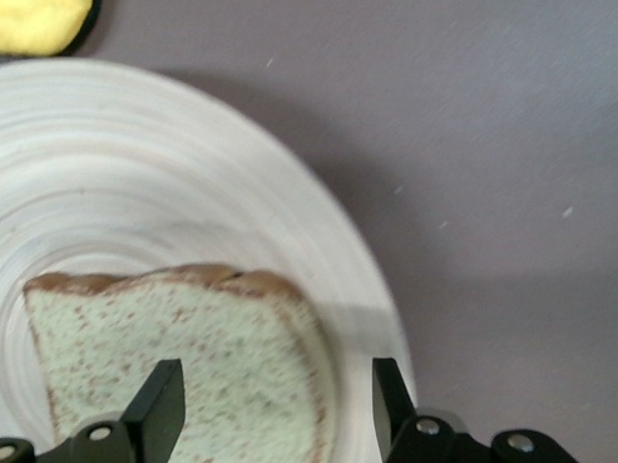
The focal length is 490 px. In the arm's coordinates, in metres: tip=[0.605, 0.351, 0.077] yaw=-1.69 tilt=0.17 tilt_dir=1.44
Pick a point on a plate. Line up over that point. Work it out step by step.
Plate: at (156, 177)
Going straight down, the gripper lands at: (293, 346)
Error right in the picture ≈ -0.061 m
Error up in the picture ≈ 0.066 m
Picture right, in the arm's axes = (cos(yaw), sin(yaw)) = (cos(-1.69), sin(-1.69)) = (-0.119, -0.993)
Picture up, in the arm's axes = (-sin(yaw), cos(yaw)) = (0.993, -0.119)
Move = error right × picture right + error up × picture up = -0.061 × (-0.119, -0.993) + 0.066 × (0.993, -0.119) = (0.073, 0.053) m
New position = tip + move = (0.605, 0.351) + (0.073, 0.053) = (0.678, 0.404) m
Length of the move = √(0.073² + 0.053²) = 0.090 m
Already lined up (within 0.02 m)? 0.090 ≥ 0.02, so no
